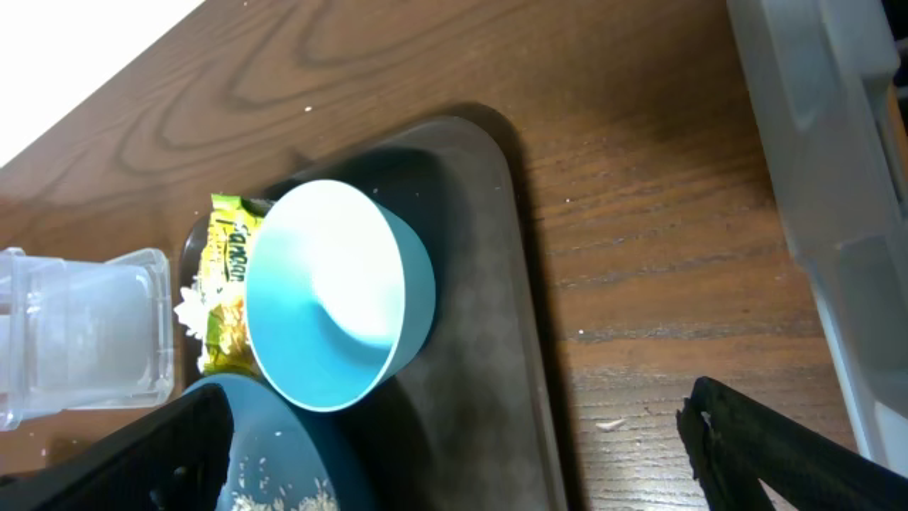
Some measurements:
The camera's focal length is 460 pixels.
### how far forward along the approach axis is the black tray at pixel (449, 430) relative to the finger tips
~11.4 centimeters

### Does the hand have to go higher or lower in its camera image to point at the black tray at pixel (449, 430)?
down

